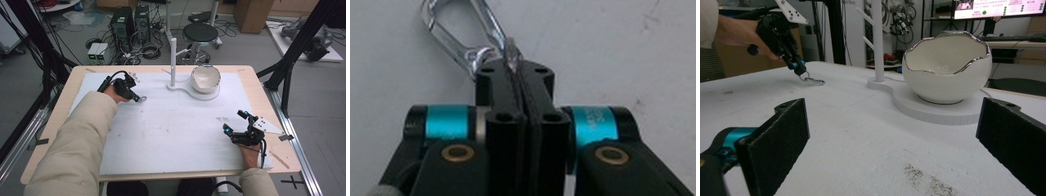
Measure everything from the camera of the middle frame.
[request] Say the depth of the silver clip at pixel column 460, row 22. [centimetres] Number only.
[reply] 13.8
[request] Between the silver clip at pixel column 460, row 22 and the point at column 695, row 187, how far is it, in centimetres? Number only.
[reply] 10.1
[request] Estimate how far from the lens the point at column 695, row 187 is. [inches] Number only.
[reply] 5.6
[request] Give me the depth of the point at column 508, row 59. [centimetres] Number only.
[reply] 11.9
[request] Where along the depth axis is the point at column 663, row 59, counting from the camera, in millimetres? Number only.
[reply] 147
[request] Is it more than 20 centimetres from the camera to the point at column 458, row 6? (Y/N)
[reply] N
